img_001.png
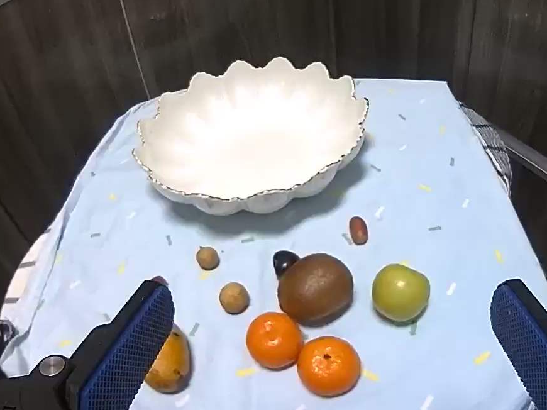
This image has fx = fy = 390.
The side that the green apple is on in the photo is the right.
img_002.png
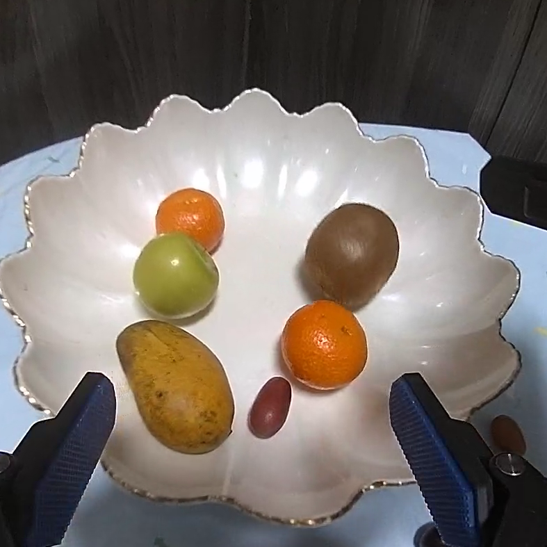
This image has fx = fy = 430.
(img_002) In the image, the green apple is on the left.
